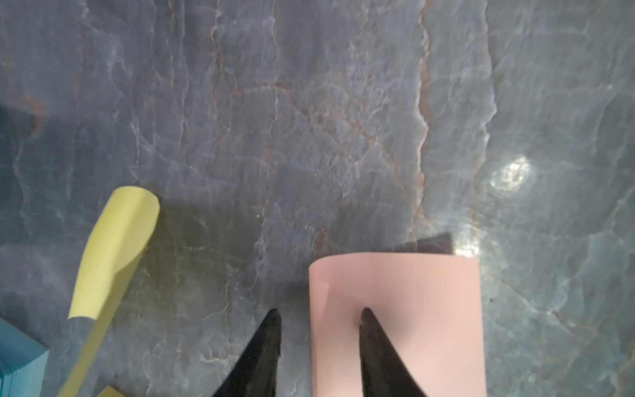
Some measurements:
(1) What depth does the camera see the point at 231,53 at in centimetres?
Solution: 9.0 cm
(2) What's the as-the-crow-flies distance from the point at 398,87 to the point at 231,53 in centimetres?
Solution: 6.5 cm
(3) Kindly provide the distance between the point at 358,187 and the point at 479,341. Give it in centimetres.
Solution: 7.0 cm
